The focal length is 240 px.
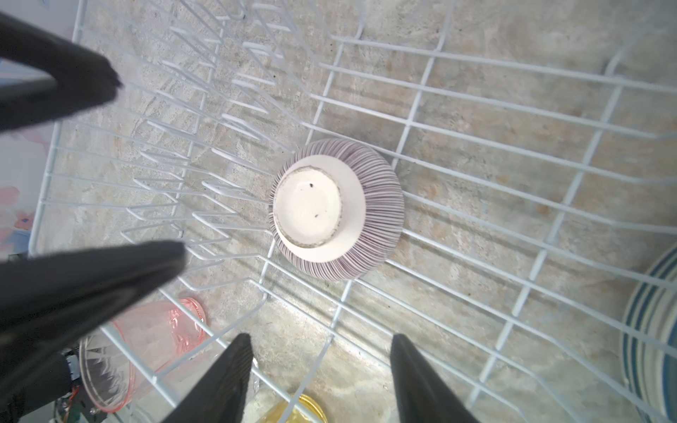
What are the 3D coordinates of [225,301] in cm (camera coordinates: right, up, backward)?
(-11.3, -10.1, -28.4)

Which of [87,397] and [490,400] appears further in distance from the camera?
[87,397]

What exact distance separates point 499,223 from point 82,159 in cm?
60.0

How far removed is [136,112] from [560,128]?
491mm

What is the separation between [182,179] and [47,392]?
0.37 m

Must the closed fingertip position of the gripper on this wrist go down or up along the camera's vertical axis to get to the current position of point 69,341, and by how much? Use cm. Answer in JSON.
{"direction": "up", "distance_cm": 2.1}

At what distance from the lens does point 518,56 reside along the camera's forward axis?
7.16 inches

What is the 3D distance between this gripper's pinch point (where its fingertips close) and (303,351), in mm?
174

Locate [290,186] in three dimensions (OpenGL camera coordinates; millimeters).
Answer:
(-20, 15, -158)

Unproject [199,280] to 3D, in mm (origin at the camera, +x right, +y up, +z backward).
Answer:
(-153, -82, -300)

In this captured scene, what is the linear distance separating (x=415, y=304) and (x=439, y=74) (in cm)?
18.6

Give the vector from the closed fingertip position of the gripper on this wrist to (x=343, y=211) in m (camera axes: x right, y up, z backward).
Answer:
(0.015, 0.050, -0.054)

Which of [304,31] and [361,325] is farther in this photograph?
[304,31]

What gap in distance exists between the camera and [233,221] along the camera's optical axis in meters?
0.28

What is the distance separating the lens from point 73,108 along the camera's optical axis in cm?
8.2

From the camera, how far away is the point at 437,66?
20.4 centimetres

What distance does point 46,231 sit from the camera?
44.9 cm

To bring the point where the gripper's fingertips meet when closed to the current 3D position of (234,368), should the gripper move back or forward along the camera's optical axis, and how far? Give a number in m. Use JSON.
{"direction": "back", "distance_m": 0.018}

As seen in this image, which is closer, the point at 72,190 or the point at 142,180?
the point at 142,180

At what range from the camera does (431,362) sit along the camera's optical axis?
200 mm

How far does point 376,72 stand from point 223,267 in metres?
0.26

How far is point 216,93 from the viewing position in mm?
295

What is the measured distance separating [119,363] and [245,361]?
0.22m

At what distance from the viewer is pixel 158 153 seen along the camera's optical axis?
334 millimetres

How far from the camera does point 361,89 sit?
0.746 feet

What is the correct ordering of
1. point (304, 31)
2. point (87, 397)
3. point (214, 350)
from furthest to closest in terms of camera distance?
point (87, 397) → point (214, 350) → point (304, 31)

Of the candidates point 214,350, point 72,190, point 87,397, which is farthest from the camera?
point 72,190
